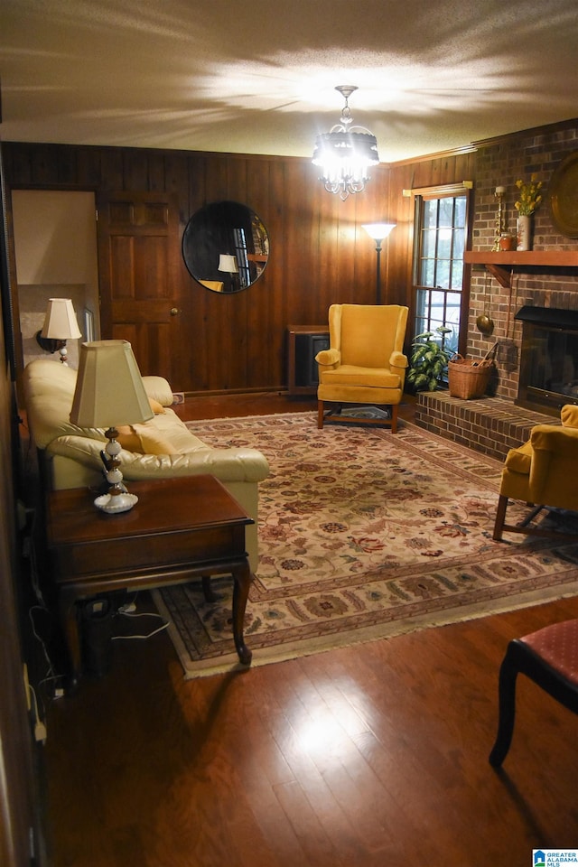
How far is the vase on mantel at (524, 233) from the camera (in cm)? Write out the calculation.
Endpoints: (524, 214), (524, 251)
Physical span ≈ 29.3 cm
Span in pixels = 251 − 214 = 37 px
Focal length ≈ 740 px
Distance = focal length × physical span ÷ span in pixels = 740 × 29.3 ÷ 37 = 586.0 cm
